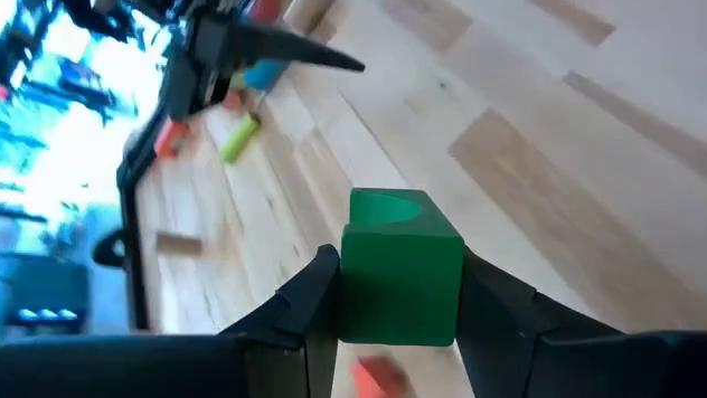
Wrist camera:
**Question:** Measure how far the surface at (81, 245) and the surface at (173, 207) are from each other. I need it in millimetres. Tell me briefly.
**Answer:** Looks like 3876 millimetres.

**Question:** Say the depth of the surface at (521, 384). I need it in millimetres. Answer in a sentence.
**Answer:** It's about 62 millimetres away.

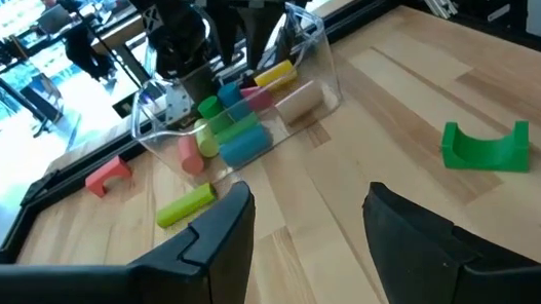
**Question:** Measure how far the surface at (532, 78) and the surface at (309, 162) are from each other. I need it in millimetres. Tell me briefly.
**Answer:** Looks like 238 millimetres.

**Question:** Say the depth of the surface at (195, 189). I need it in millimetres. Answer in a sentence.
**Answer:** It's about 433 millimetres away.

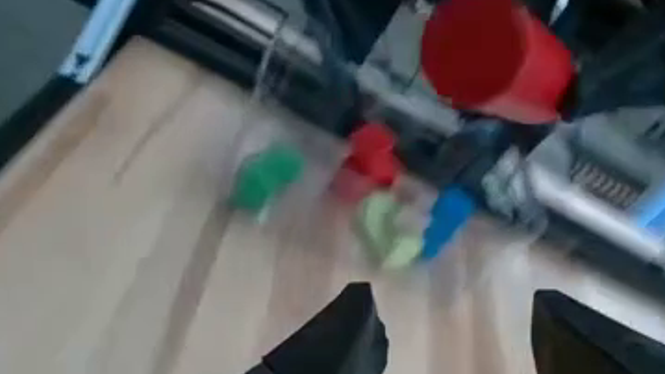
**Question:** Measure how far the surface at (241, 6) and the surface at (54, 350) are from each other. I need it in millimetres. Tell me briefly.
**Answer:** Looks like 462 millimetres.

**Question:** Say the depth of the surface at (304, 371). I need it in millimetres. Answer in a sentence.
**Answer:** It's about 72 millimetres away.

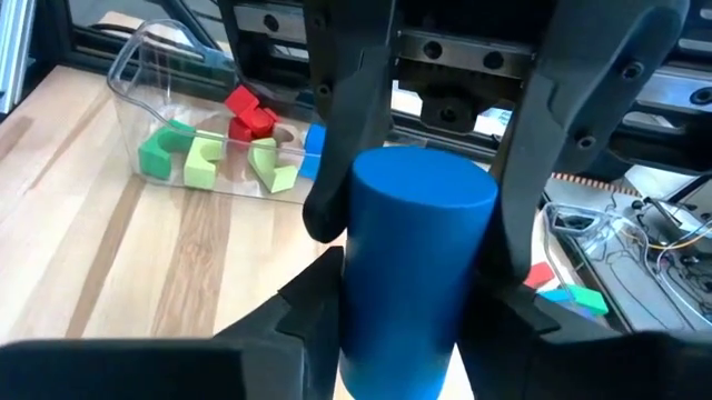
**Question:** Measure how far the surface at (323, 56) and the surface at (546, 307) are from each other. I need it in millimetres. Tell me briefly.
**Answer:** Looks like 100 millimetres.

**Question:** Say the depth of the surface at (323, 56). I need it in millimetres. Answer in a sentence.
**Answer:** It's about 122 millimetres away.

